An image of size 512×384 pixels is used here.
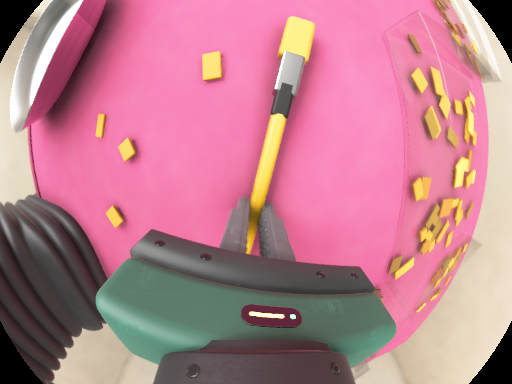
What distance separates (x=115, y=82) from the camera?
13.6cm

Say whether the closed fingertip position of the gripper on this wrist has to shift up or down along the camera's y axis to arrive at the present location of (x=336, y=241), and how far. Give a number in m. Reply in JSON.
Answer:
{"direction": "down", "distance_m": 0.044}

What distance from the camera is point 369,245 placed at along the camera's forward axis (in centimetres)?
20.3

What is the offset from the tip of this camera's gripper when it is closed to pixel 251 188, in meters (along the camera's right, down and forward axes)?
(-0.003, -0.023, -0.006)

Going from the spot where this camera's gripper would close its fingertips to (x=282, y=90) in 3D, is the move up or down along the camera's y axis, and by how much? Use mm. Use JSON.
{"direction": "up", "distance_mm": 107}

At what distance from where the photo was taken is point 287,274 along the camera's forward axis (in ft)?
0.212

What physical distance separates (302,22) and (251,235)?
0.226 meters

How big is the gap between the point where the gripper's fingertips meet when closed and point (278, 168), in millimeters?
51

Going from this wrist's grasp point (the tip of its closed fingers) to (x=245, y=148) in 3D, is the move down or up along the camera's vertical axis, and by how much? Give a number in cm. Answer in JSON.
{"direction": "up", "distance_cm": 6.2}

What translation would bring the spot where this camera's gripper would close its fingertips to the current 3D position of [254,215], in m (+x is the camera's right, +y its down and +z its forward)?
(0.000, 0.004, -0.015)

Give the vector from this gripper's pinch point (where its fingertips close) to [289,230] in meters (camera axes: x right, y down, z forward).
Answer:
(0.040, 0.025, 0.008)

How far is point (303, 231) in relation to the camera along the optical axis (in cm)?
19.4

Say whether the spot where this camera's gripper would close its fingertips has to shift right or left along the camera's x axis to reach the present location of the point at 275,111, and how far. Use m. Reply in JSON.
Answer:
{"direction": "right", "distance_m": 0.019}

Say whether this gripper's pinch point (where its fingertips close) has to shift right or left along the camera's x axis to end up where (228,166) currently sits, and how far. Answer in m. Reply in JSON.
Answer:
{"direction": "left", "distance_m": 0.026}

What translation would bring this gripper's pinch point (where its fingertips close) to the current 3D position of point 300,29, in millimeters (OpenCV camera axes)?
(44, -172, -77)

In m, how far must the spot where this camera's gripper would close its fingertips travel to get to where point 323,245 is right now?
0.101

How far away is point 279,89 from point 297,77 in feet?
0.068

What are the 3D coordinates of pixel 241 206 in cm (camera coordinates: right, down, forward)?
(-1.3, 1.3, 15.3)

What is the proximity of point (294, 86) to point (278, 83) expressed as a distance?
1.4 centimetres

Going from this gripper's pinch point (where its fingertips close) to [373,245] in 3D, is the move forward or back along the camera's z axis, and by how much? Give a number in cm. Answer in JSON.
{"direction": "forward", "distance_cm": 1.9}
